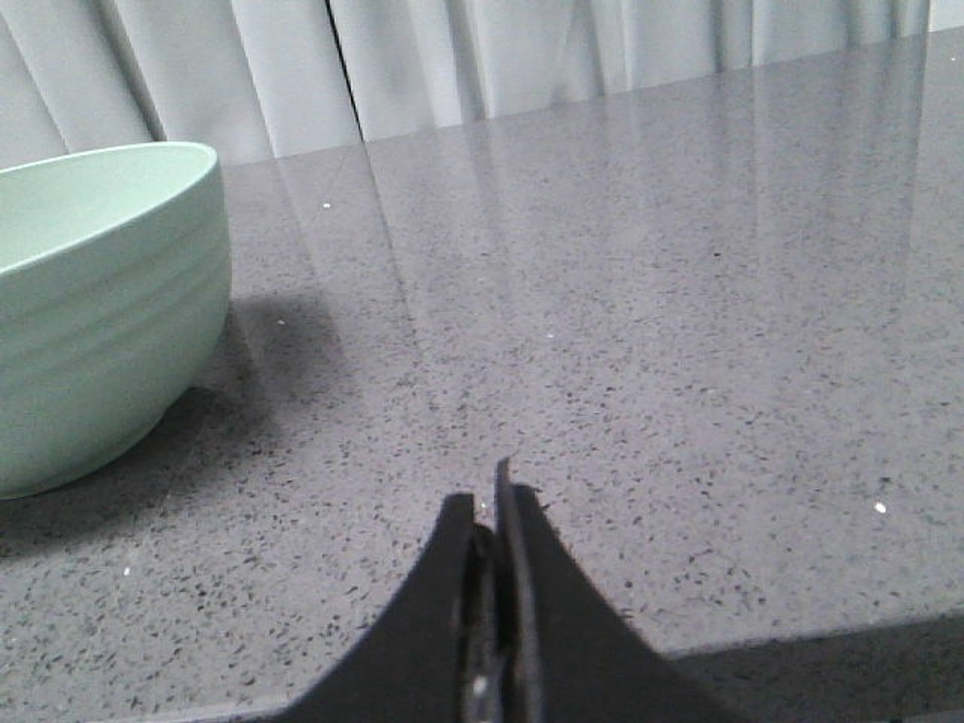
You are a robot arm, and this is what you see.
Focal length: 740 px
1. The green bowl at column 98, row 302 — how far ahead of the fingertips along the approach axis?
The green bowl is 123mm ahead.
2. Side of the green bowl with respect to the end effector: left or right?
Left, judging by the image.
